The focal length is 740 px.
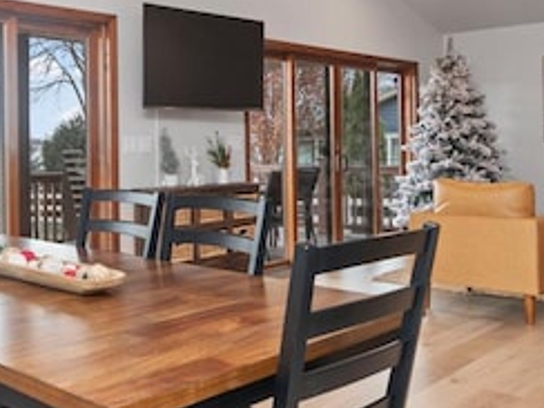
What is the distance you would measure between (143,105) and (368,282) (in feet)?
7.89

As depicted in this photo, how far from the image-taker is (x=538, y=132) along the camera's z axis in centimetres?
864

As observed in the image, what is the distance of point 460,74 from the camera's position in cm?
811

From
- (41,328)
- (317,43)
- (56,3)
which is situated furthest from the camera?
(317,43)

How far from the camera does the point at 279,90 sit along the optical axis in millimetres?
6676

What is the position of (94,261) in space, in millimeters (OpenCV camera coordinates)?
(-598, 194, 2420)

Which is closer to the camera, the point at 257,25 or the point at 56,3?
the point at 56,3

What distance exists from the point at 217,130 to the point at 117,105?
111 centimetres

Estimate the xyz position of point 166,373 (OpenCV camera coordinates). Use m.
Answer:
(-0.19, 0.29, 1.29)

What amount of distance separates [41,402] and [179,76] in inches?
163

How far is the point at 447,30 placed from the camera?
8.85m

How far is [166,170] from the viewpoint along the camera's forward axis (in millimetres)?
5345

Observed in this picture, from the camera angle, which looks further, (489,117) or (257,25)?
(489,117)

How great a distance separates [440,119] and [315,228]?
1.79 metres

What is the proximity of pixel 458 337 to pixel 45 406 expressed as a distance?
3.62m

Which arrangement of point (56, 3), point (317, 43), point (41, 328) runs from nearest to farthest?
point (41, 328) < point (56, 3) < point (317, 43)

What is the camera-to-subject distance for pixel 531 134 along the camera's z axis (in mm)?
8689

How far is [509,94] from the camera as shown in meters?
8.77

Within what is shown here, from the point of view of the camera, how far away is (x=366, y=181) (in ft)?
26.4

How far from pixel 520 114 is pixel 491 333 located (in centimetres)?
464

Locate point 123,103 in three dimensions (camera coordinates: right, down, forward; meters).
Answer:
(-1.03, -0.69, 4.96)

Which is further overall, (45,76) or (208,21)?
(208,21)

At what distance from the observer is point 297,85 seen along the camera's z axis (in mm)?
6836
